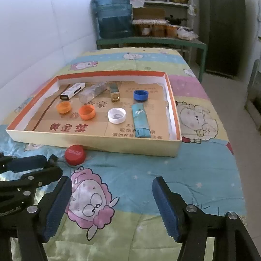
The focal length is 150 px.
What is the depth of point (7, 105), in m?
0.330
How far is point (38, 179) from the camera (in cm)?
14.6
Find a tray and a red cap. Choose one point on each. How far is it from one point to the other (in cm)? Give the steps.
Tray: pixel (174, 119), depth ≈ 22.3 cm
Red cap: pixel (75, 154), depth ≈ 20.3 cm
Gap across the image ≈ 15.9 cm
Depth gap = 22.3 − 20.3 = 2.0 cm
Distance = √(gap across the image² + depth gap²) = √(15.9² + 2.0²) = 16.0 cm
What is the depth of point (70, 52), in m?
0.621
